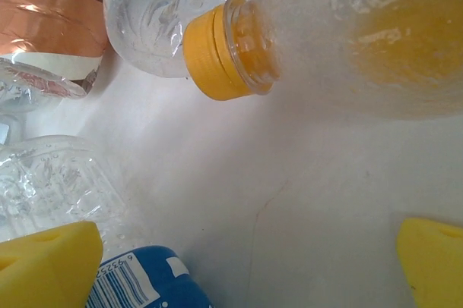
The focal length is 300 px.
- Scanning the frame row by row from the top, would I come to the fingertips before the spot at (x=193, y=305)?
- Yes.
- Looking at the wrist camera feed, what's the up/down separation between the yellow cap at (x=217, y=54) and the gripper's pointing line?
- 5.2 cm up.
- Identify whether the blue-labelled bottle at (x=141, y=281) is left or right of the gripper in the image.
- Left.
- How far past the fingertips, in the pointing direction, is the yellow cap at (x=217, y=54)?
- 2.2 cm.
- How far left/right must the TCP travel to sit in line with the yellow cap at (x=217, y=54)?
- 1.0 cm left.
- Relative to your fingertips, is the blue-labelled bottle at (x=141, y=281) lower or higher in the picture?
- Lower.
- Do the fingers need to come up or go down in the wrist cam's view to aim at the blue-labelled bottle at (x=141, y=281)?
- Down.
